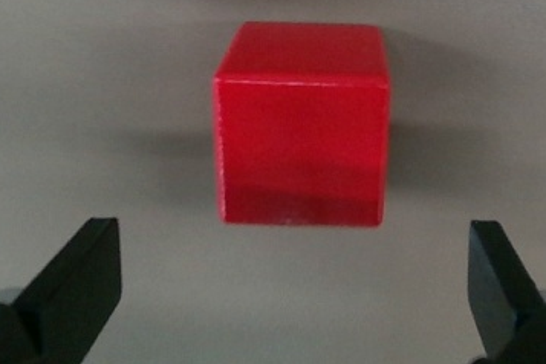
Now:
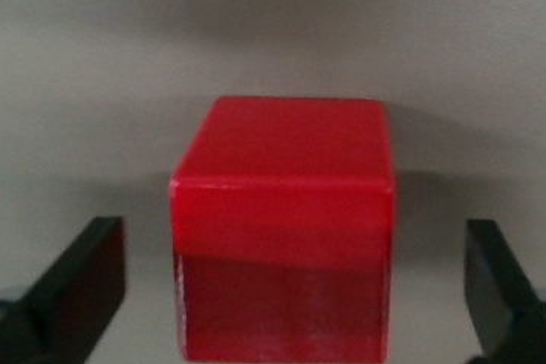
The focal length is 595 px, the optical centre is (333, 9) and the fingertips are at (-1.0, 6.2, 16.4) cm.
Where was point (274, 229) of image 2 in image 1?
[296, 116]
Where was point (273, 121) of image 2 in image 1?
[292, 39]
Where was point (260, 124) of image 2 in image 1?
[282, 41]
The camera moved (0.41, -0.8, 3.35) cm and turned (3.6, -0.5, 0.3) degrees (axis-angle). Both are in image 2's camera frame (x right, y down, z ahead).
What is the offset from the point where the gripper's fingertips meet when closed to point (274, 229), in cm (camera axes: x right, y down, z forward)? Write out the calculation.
Match in image 1: (296, 116)
Lens distortion: small
With the camera's turn undone = (296, 116) rotated by (-3.6, 0.5, -0.3) degrees = (301, 155)
Shift in y = 155 − 229 = -74 px
Pixels from centre = 155 − 9 = 146 px
Depth = (focal length × move down − pixels from centre × move ahead) / shift = (595 × (-0.8) − 146 × 3.35) / (-74) = (-476 − 489.1) / (-74) = -965.1 / (-74) = 13.0 cm
Right of the camera = (x − centre x) × depth / focal length = (274 − 333) × 13.0 / 595 = -1.3 cm
Down from the camera = (y − centre y) × depth / focal length = (229 − 9) × 13.0 / 595 = 4.8 cm
From the fingertips = (right, down, depth) − fingertips = (-1.3, 4.8, 13.0) − (-1.0, 6.2, 16.4) = (-0.3, -1.4, -3.4) cm
Is that point where the fingertips would close? maybe
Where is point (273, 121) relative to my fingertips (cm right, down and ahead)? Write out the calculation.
Match in image 1: (292, 39)
Lens distortion: small
With the camera's turn undone = (292, 39) rotated by (-3.6, 0.5, -0.3) degrees = (297, 77)
Shift in y = 77 − 121 = -44 px
Pixels from centre = 77 − 9 = 68 px
Depth = (focal length × move down − pixels from centre × move ahead) / shift = (595 × (-0.8) − 68 × 3.35) / (-44) = (-476 − 227.8) / (-44) = -703.8 / (-44) = 16.0 cm
Right of the camera = (x − centre x) × depth / focal length = (273 − 333) × 16.0 / 595 = -1.6 cm
Down from the camera = (y − centre y) × depth / focal length = (121 − 9) × 16.0 / 595 = 3.0 cm
From the fingertips = (right, down, depth) − fingertips = (-1.6, 3.0, 16.0) − (-1.0, 6.2, 16.4) = (-0.6, -3.2, -0.4) cm
Is that point where the fingertips would close? no
